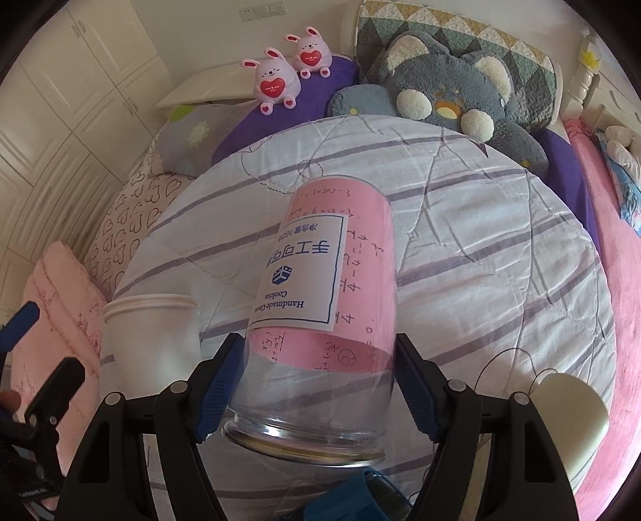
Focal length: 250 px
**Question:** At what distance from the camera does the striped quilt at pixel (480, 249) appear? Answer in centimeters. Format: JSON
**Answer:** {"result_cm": 15.8}

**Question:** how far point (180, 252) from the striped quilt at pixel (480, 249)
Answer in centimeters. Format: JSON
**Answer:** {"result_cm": 25.2}

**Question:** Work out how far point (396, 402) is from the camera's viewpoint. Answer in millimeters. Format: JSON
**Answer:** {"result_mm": 134}

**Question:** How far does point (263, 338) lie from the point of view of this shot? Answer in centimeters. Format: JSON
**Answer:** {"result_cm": 8.6}

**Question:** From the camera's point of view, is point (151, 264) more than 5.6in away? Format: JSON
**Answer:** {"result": true}

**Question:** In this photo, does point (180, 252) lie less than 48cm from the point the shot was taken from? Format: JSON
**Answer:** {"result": true}

